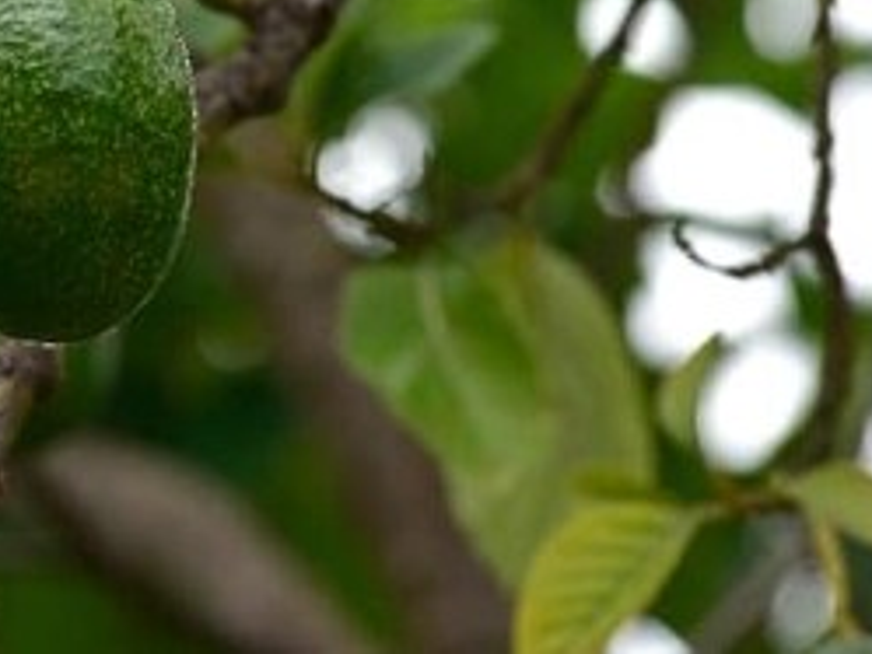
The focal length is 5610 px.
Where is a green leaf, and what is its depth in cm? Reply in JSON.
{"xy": [502, 382], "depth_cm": 148.7}
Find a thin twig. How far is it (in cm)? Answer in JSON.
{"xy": [821, 61], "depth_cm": 139.2}
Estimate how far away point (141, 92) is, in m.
1.135
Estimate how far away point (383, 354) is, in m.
1.488
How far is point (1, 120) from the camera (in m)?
1.135
